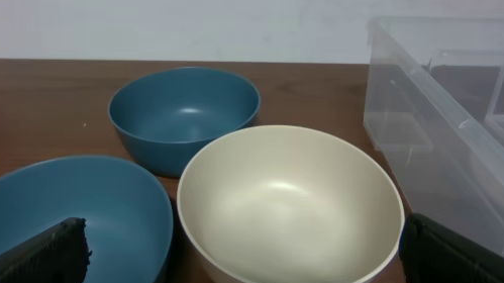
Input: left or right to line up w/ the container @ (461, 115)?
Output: right
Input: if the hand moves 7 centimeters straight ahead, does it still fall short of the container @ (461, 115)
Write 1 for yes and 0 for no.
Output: 1
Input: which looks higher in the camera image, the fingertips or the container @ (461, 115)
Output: the container @ (461, 115)
